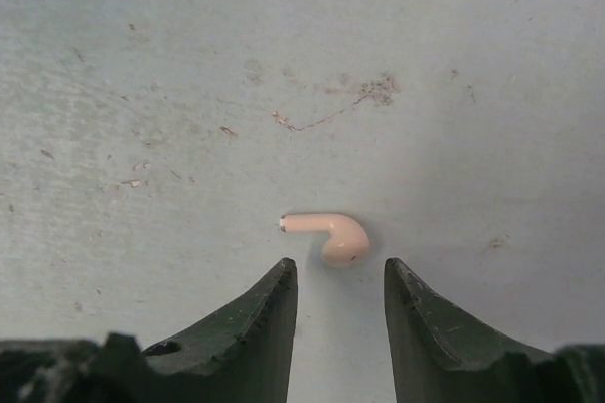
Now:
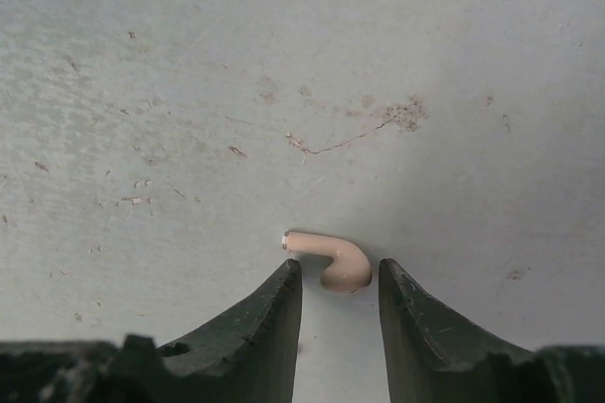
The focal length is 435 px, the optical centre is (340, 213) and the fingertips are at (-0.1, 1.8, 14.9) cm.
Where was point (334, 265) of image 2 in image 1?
[327, 238]
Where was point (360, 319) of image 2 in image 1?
[356, 296]
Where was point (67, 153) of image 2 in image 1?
[72, 140]
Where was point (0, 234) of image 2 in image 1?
[6, 223]
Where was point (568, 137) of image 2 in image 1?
[529, 104]
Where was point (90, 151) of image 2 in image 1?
[93, 137]
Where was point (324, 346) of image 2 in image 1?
[319, 326]
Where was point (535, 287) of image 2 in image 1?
[515, 255]
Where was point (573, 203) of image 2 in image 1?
[541, 167]
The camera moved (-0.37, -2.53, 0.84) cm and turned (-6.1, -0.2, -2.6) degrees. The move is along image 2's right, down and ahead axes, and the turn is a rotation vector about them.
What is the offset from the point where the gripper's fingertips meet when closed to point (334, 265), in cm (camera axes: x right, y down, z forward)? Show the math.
Match in image 1: (327, 238)
Lens distortion: small
Without the rotation = (327, 238) rotated by (6.1, 0.2, 2.6) degrees = (328, 191)
Parallax in y = 191 - 265 = -74 px
Pixels from centre = 191 - 213 = -22 px
Depth = (focal length × move down - pixels from centre × move ahead) / parallax = (435 × (-2.53) - (-22) × 0.84) / (-74) = (-1100.55 - (-18.48)) / (-74) = -1082.07 / (-74) = 14.6 cm
Right of the camera = (x - centre x) × depth / focal length = (334 - 340) × 14.6 / 435 = -0.2 cm
Down from the camera = (y - centre y) × depth / focal length = (265 - 213) × 14.6 / 435 = 1.7 cm
Offset = (right, down, depth) - fingertips = (-0.2, 1.7, 14.6) - (-0.1, 1.8, 14.9) = (-0.1, -0.1, -0.3) cm
Is that point where the fingertips would close? yes
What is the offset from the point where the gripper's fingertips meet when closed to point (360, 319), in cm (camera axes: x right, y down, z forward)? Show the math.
Match in image 1: (356, 296)
Lens distortion: small
Without the rotation = (356, 296) rotated by (6.1, 0.2, 2.6) degrees = (355, 249)
Parallax in y = 249 - 319 = -70 px
Pixels from centre = 249 - 213 = 36 px
Depth = (focal length × move down - pixels from centre × move ahead) / parallax = (435 × (-2.53) - 36 × 0.84) / (-70) = (-1100.55 - 30.24) / (-70) = -1130.79 / (-70) = 16.2 cm
Right of the camera = (x - centre x) × depth / focal length = (360 - 340) × 16.2 / 435 = 0.7 cm
Down from the camera = (y - centre y) × depth / focal length = (319 - 213) × 16.2 / 435 = 3.9 cm
Offset = (right, down, depth) - fingertips = (0.7, 3.9, 16.2) - (-0.1, 1.8, 14.9) = (0.8, 2.1, 1.3) cm
Is that point where the fingertips would close? no
